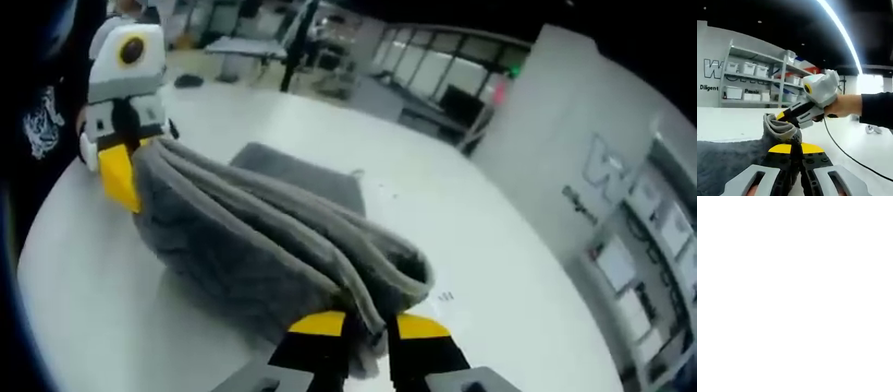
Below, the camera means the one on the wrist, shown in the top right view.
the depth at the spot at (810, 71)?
about 16 feet
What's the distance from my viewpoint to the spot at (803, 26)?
about 7 feet
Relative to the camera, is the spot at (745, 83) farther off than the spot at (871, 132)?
yes
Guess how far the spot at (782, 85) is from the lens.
about 8 feet
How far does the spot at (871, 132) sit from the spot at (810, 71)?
about 15 feet
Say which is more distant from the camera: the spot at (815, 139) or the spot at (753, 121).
the spot at (753, 121)
